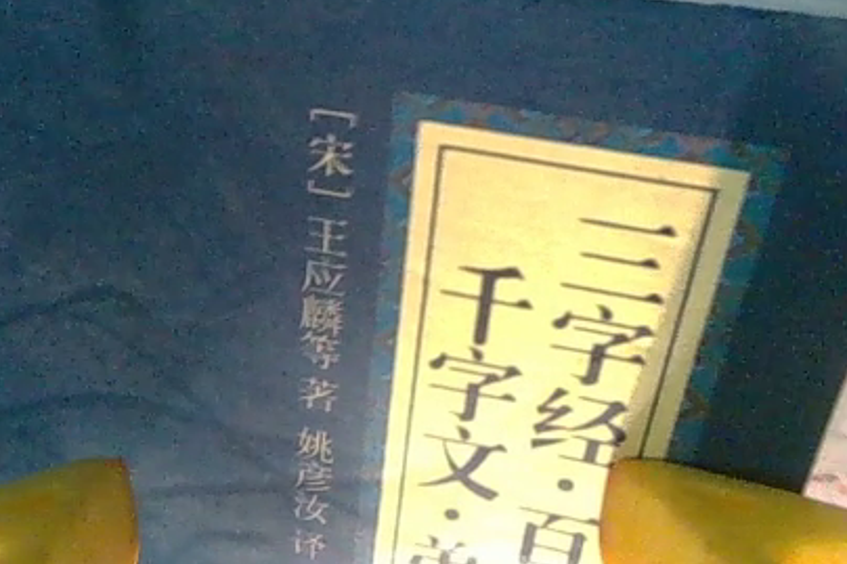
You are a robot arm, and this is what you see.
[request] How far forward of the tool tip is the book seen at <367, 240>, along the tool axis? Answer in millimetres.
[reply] around 7 millimetres
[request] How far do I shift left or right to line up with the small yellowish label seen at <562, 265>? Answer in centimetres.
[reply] 1.9 centimetres right
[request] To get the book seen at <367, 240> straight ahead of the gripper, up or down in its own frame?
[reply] up
